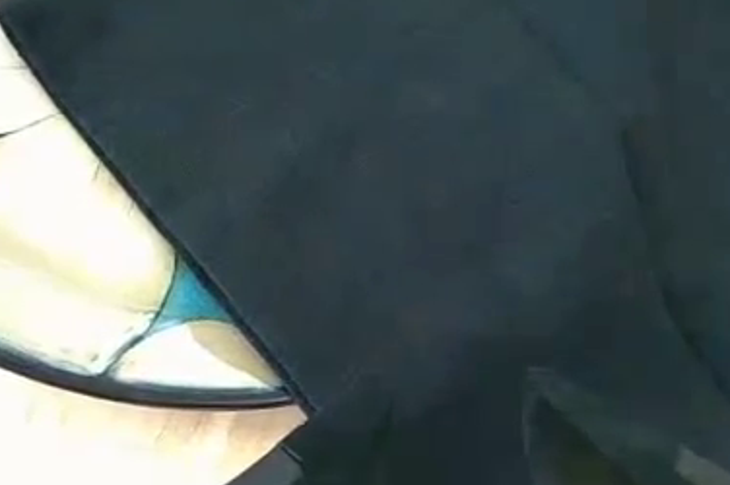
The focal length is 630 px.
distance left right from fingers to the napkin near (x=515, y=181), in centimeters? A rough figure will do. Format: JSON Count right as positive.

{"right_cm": 2}

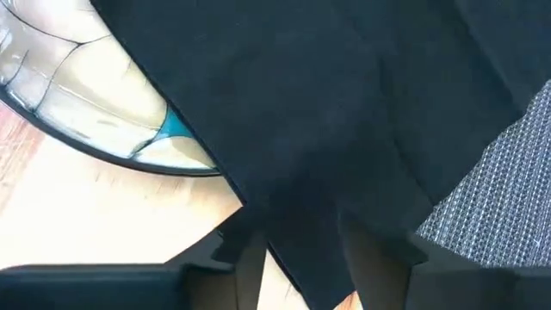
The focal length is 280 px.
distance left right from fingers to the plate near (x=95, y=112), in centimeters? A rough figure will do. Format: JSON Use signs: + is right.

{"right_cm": -9}

